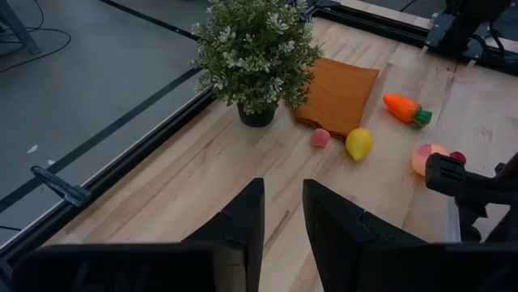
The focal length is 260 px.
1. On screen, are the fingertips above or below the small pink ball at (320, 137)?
below
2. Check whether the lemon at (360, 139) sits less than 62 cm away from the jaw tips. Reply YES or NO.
YES
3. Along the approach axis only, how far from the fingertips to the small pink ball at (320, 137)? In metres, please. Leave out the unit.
0.332
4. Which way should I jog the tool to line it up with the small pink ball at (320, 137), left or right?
right
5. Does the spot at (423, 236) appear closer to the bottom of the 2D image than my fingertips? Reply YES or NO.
YES
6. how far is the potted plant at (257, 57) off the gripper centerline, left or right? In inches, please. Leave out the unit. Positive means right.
-0.6
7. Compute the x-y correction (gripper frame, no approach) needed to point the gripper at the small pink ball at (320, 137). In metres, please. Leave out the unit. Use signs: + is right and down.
[0.091, 0.080]
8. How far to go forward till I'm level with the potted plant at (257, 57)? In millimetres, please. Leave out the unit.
261
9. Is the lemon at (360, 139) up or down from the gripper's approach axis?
down
